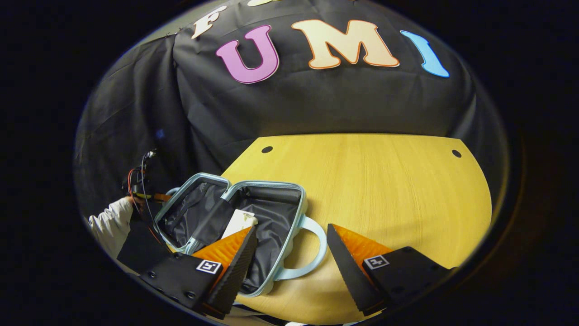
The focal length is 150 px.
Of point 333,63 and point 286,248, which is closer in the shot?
point 286,248

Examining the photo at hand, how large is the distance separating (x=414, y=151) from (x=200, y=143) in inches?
43.72

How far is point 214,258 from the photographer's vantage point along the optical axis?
74mm

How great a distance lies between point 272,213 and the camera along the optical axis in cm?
35.2

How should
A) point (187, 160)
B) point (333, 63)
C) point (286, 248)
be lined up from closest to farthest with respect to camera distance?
1. point (286, 248)
2. point (333, 63)
3. point (187, 160)

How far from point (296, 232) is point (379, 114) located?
0.55 metres

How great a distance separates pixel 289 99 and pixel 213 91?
39.0 cm

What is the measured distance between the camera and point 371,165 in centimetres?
42.3

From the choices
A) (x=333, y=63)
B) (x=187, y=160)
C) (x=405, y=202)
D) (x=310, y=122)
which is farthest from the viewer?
(x=187, y=160)

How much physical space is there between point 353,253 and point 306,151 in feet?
1.63

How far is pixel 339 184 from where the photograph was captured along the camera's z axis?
404mm

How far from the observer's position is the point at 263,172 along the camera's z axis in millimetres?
535

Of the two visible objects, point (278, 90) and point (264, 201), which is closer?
point (264, 201)

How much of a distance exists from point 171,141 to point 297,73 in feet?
2.59

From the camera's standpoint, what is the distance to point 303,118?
576mm

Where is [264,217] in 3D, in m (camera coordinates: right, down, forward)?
(-0.068, 0.149, 0.350)

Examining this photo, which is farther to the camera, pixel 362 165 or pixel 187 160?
pixel 187 160

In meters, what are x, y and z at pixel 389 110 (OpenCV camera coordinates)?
(0.391, -0.254, 0.433)

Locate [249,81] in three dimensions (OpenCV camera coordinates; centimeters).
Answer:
(-17.3, -40.6, 48.8)

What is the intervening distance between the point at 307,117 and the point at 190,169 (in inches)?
31.24

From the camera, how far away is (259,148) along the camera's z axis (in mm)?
672

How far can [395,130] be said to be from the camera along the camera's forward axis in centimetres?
48.3

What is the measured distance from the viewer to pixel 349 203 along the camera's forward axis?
0.35m
